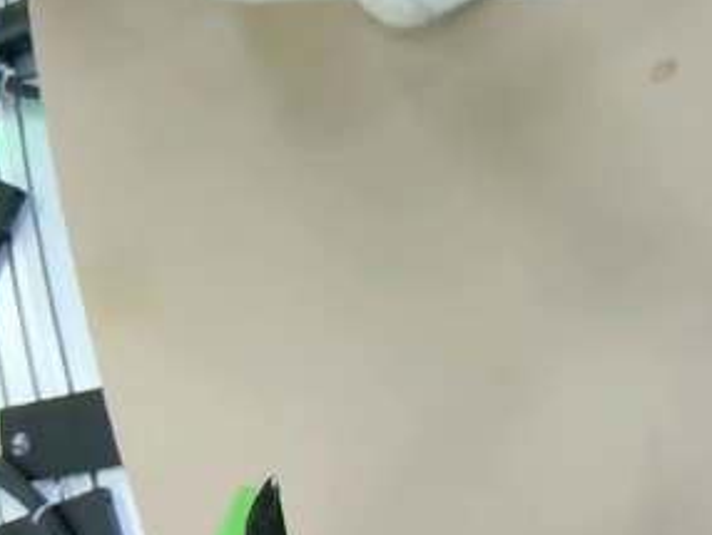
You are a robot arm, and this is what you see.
**Question:** Can you tell how far the point at (700,389) is from the camera?
**Answer:** 0.416 m.

**Question:** Let me know the depth of the point at (282,287).
**Answer:** 0.484 m.

**Question:** Quick one: depth of the point at (215,409)?
**Answer:** 0.473 m.

